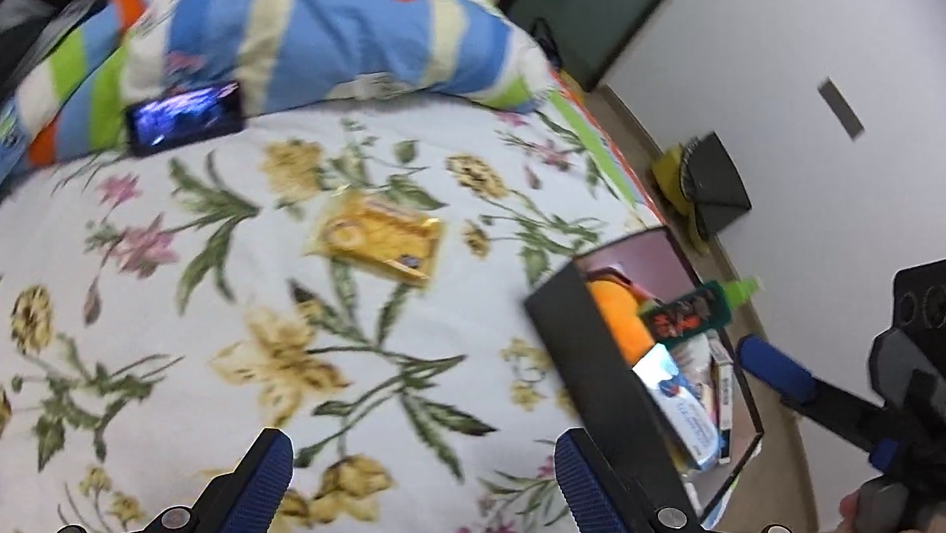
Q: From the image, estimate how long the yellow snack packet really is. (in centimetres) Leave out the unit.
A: 14.2
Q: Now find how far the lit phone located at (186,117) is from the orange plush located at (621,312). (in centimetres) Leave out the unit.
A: 56.7
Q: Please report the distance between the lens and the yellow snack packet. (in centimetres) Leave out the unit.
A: 44.0
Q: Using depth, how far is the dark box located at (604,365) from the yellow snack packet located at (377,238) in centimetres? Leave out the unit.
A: 27.9
